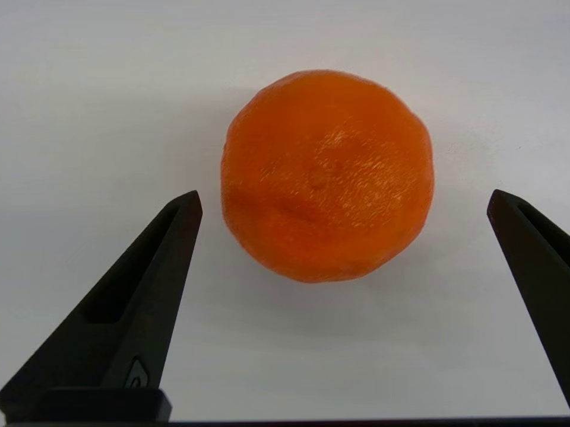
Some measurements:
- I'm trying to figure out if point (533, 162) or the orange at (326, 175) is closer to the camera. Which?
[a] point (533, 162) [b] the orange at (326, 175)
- [b]
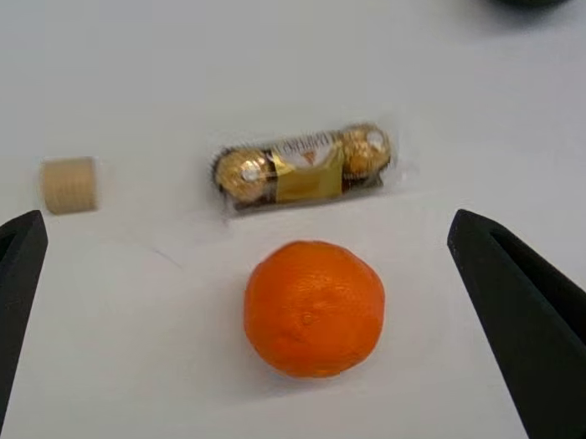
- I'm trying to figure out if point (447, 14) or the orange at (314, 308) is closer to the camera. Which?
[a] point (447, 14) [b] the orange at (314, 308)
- [b]
